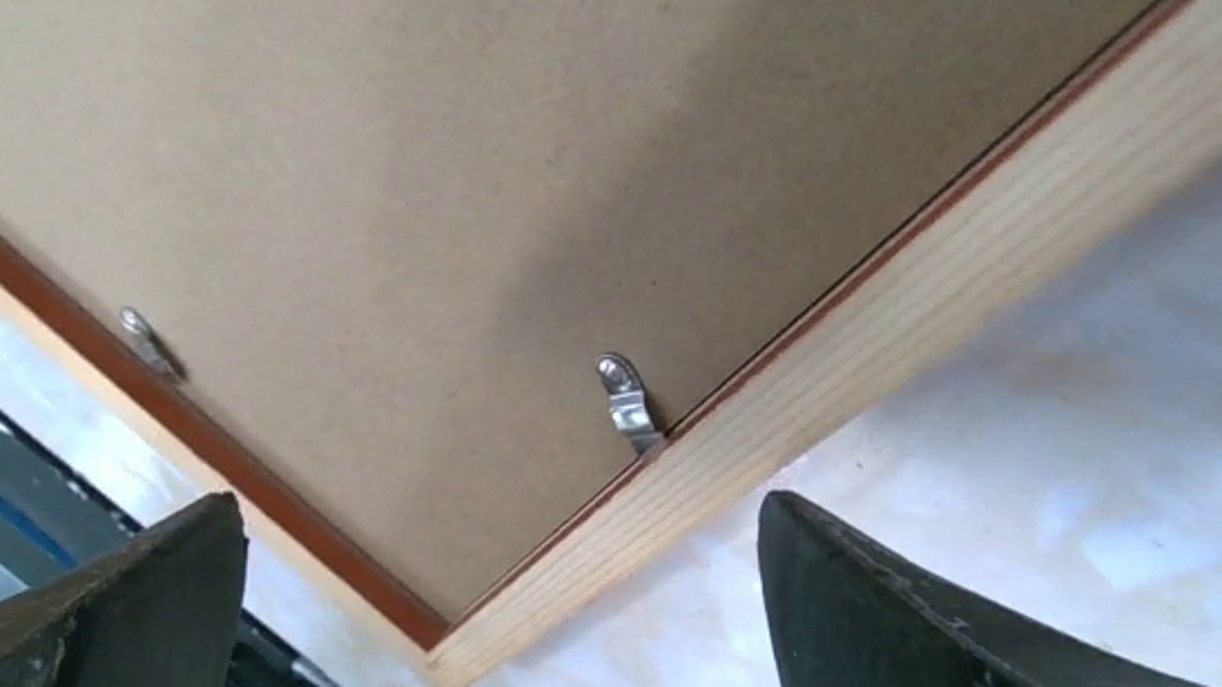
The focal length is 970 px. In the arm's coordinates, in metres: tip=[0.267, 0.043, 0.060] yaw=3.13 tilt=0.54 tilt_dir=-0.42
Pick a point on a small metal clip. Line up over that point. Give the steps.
Small metal clip: at (146, 342)
Where the gripper would land: (621, 358)
Offset right in the picture ≈ -0.135 m
Offset up in the picture ≈ -0.044 m
Picture right, in the arm's axes = (cos(yaw), sin(yaw)) = (cos(3.13), sin(3.13)) = (-1.000, 0.012)
Picture up, in the arm's axes = (-sin(yaw), cos(yaw)) = (-0.012, -1.000)
Move = offset right * picture right + offset up * picture up = -0.135 * (-1.000, 0.012) + (-0.044) * (-0.012, -1.000) = (0.136, 0.042) m
Goal = tip + move = (0.267, 0.043) + (0.136, 0.042) = (0.403, 0.085) m
Distance to move = sqrt(0.136^2 + 0.042^2) = 0.142 m
Lined up before the move (within 0.02 m)? 0.142 >= 0.02, so no
